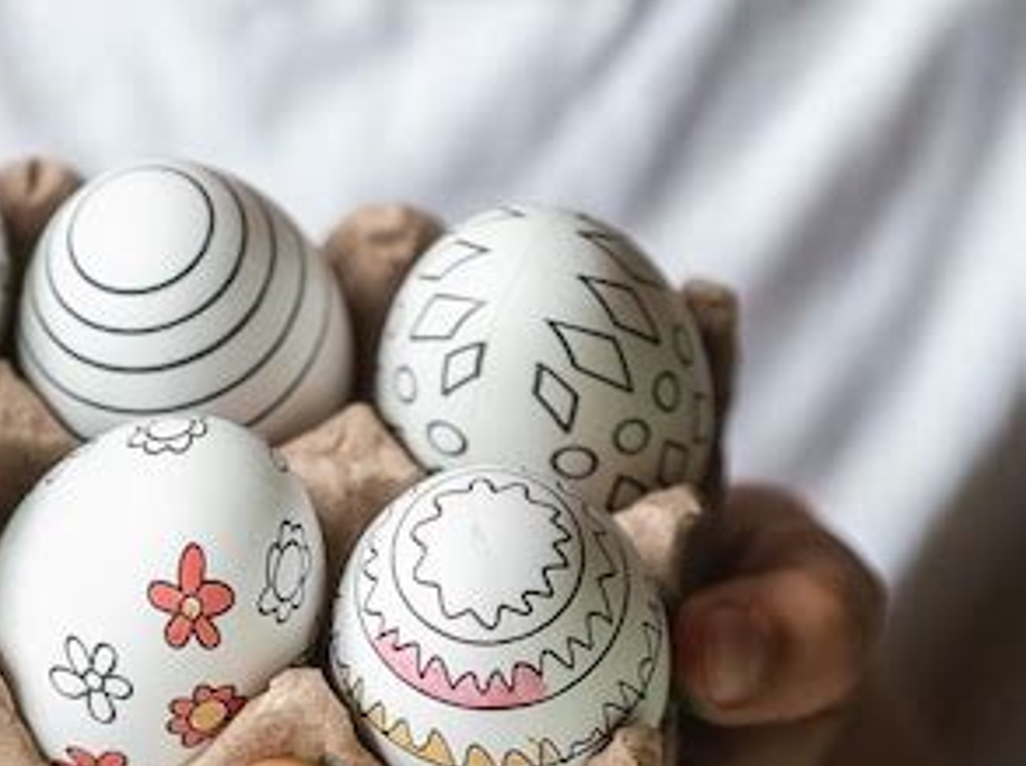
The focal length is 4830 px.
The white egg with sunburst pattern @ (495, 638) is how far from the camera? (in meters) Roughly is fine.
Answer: 0.63 m
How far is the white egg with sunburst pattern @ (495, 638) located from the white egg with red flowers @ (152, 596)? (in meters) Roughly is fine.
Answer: 0.05 m
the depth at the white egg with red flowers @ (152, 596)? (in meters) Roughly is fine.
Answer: 0.64 m
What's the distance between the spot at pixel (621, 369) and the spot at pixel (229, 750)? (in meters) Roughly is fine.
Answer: 0.09 m
